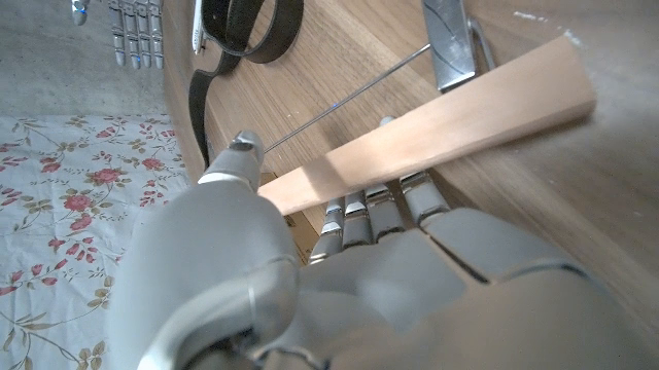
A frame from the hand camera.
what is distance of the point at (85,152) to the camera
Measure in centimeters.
69.7
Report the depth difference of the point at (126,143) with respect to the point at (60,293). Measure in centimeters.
28.7
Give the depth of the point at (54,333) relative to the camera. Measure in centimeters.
43.9
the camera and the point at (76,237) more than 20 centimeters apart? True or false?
true
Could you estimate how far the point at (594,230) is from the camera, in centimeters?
10.0
